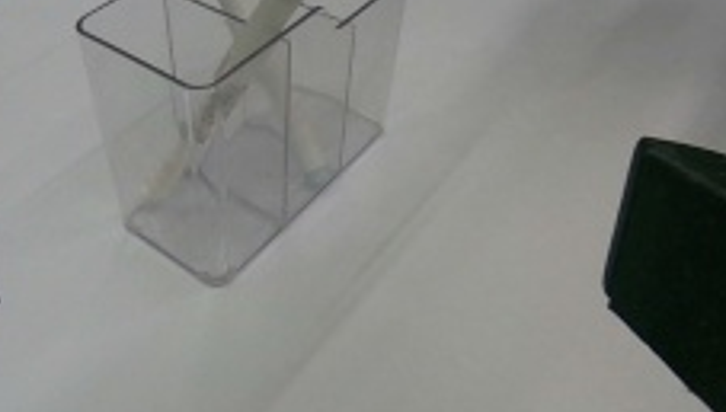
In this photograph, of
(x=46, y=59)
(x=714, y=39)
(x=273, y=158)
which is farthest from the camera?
(x=714, y=39)

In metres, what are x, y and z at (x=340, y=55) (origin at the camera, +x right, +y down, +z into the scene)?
(-0.009, -0.057, 0.265)

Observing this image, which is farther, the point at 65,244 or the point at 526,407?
the point at 65,244

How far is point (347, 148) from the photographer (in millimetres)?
315

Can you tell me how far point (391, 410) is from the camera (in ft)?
0.807

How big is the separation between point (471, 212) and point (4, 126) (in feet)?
0.762

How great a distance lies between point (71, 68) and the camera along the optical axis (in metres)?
0.363

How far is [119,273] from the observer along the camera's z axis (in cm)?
27.3

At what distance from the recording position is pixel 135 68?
0.208 metres

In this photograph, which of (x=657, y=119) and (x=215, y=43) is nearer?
(x=215, y=43)

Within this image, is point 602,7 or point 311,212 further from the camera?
point 602,7

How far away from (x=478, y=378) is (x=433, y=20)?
0.771 ft

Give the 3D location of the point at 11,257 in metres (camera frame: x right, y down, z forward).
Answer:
(-0.148, 0.022, 0.273)

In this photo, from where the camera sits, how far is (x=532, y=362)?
0.871ft

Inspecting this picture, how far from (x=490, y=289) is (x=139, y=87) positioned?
0.158 m

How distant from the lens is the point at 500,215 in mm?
315

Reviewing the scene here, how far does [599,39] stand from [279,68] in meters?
0.247

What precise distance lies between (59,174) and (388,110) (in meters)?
0.166

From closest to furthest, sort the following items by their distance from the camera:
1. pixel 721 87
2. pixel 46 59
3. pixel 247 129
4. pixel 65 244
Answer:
1. pixel 247 129
2. pixel 65 244
3. pixel 46 59
4. pixel 721 87

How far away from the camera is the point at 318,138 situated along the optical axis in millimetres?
283

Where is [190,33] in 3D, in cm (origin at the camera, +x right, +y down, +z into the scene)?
(-6.5, -6.5, 25.1)

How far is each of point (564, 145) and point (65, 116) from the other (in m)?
0.247

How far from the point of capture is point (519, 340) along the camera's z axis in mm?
272
